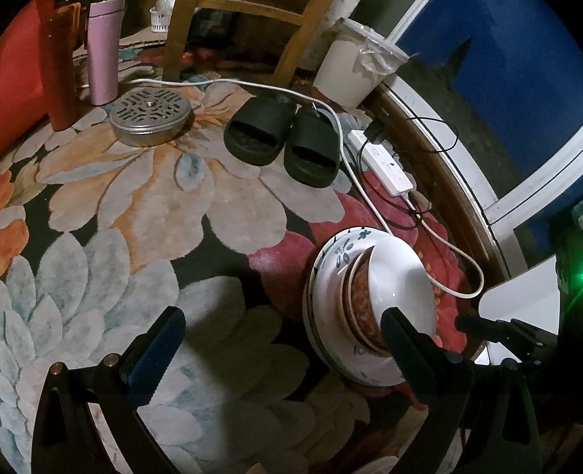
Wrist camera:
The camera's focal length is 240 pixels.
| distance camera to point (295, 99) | 484 mm |
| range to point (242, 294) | 250 mm |
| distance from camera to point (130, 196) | 244 mm |
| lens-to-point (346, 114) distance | 578 mm |
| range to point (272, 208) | 322 mm |
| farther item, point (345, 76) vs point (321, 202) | point (345, 76) |
